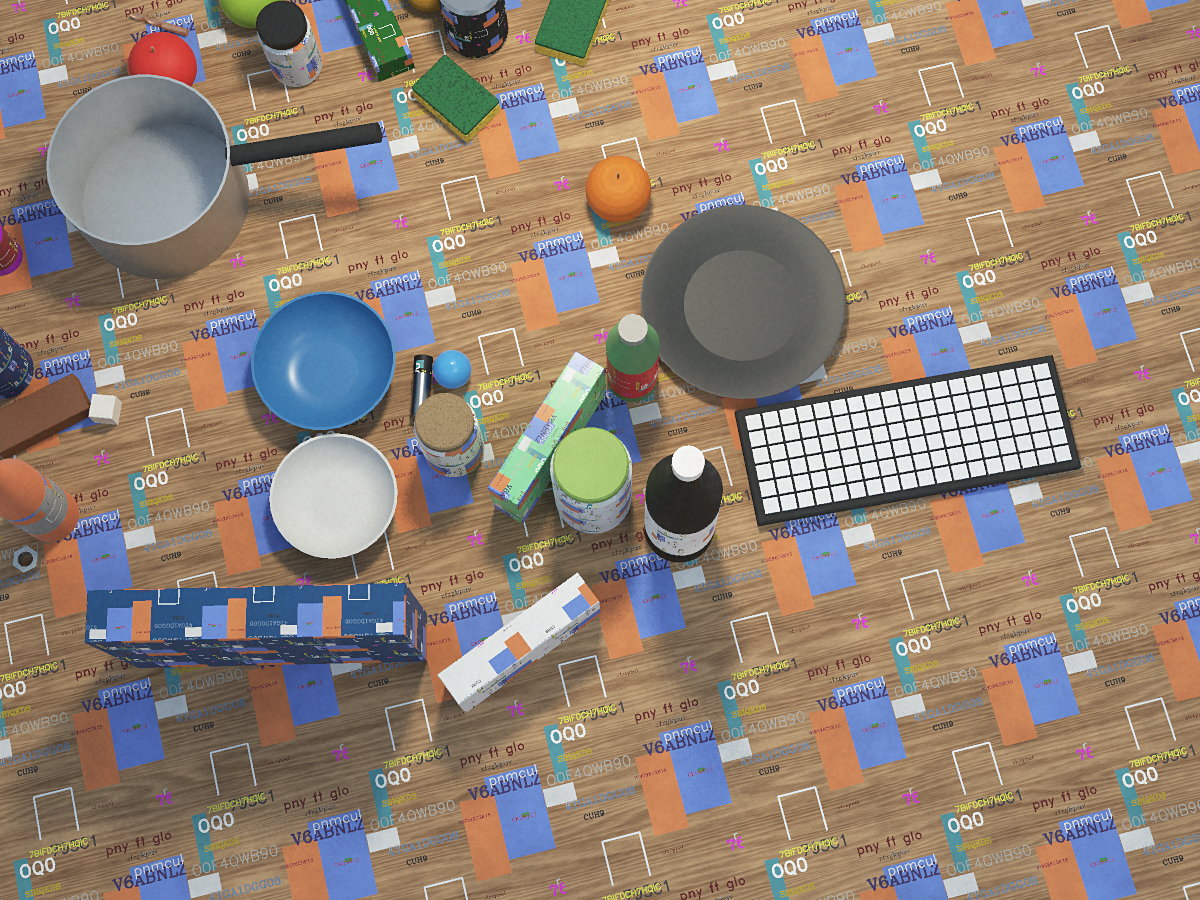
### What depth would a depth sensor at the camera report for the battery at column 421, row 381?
Somewhere near 1.93 m.

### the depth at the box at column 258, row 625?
I'd say 1.69 m.

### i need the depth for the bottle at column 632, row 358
Looks like 1.81 m.

